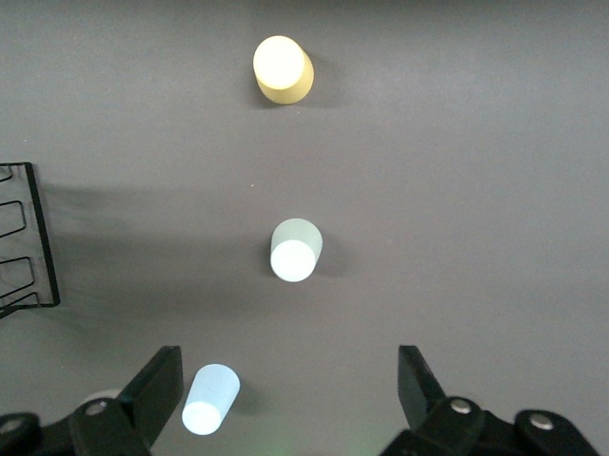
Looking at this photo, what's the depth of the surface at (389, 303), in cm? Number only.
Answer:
56.7
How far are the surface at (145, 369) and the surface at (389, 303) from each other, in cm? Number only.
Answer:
47.9
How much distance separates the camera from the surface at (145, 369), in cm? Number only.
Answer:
12.9
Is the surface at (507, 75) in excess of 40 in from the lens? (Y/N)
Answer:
N
